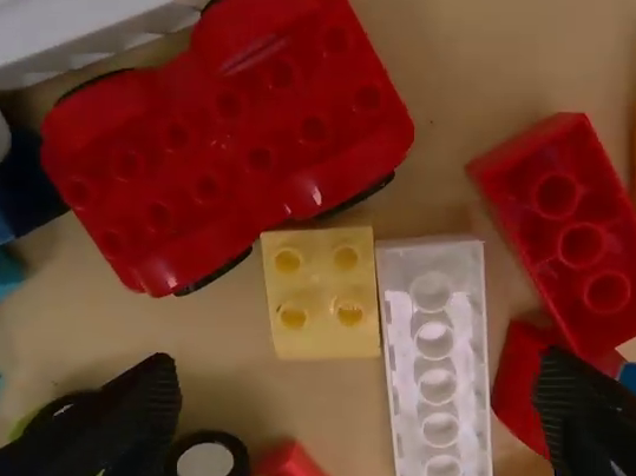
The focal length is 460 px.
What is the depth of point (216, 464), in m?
0.14
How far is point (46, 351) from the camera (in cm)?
16.5
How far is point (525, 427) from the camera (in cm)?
14.7
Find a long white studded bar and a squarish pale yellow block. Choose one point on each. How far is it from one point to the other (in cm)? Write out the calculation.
Long white studded bar: pixel (435, 358), depth ≈ 14.1 cm
Squarish pale yellow block: pixel (322, 293), depth ≈ 13.3 cm
Difference across the image ≈ 4.0 cm
Depth difference = 14.1 − 13.3 = 0.8 cm
Straight-line distance = √(difference across the image² + depth difference²) = √(4.0² + 0.8²) = 4.1 cm
